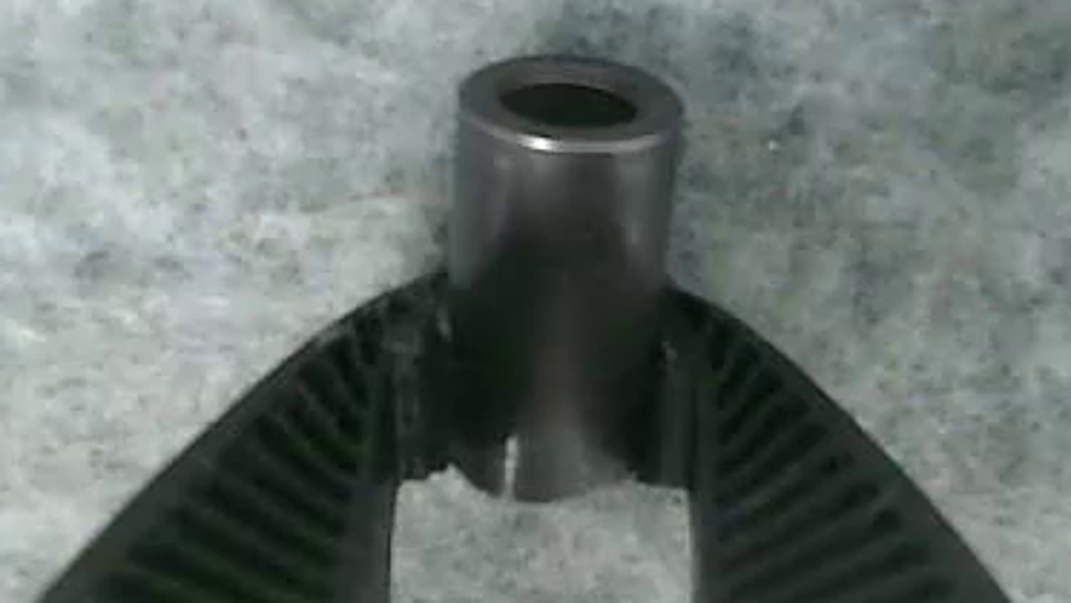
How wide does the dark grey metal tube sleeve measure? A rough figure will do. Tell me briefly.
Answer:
Roughly 0.02 m.
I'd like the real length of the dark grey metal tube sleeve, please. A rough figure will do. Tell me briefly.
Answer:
Looks like 0.04 m.
